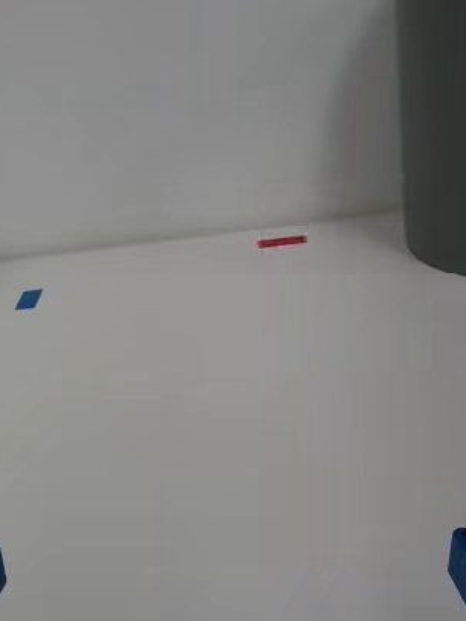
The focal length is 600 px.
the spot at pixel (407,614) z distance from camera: 24.2 centimeters
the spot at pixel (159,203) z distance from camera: 62.1 centimeters
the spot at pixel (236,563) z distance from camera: 27.5 centimeters
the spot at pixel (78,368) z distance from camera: 44.5 centimeters
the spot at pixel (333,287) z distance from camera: 51.1 centimeters
